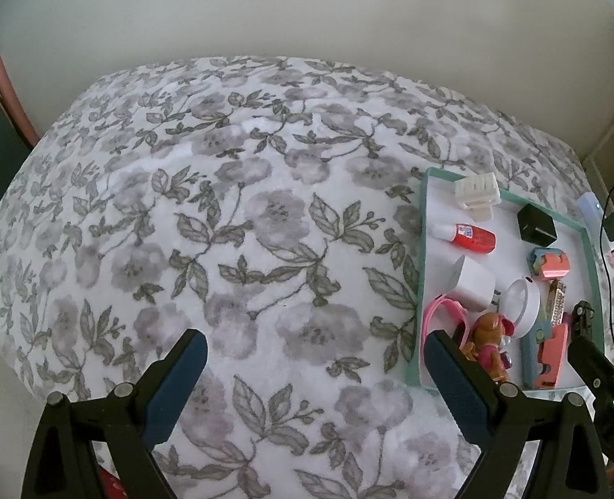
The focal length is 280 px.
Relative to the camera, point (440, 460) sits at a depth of 17.1 centimeters.
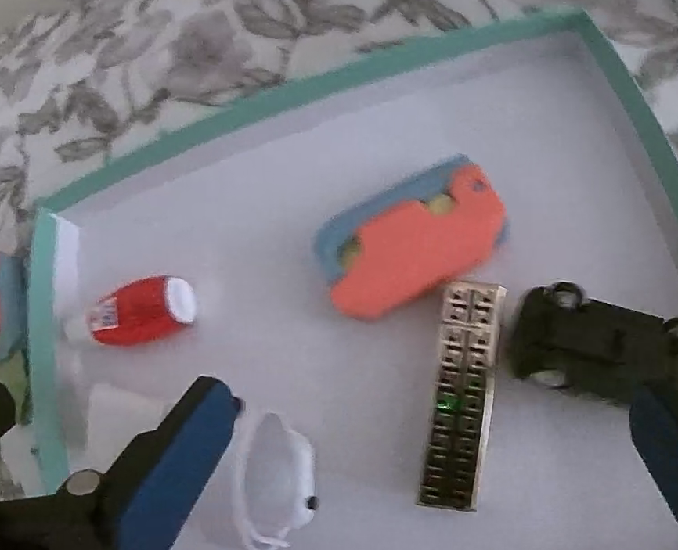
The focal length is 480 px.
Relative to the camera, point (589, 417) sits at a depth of 15.2 centimeters.
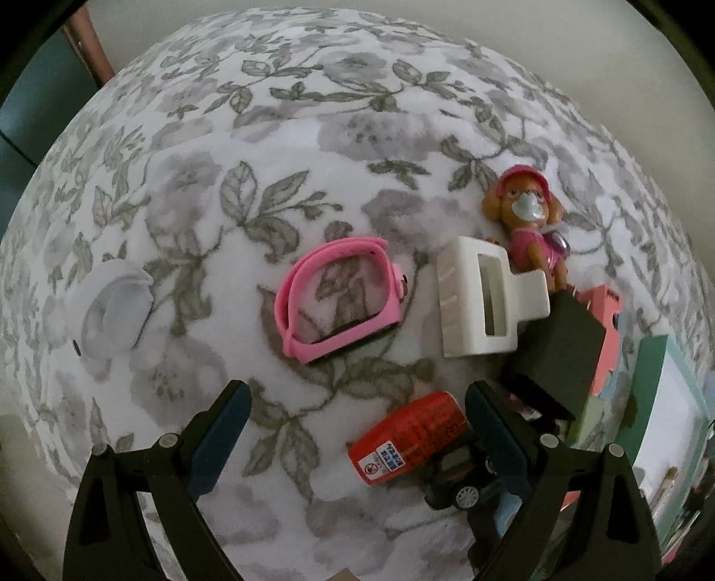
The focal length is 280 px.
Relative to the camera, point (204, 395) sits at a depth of 12.1 centimeters.
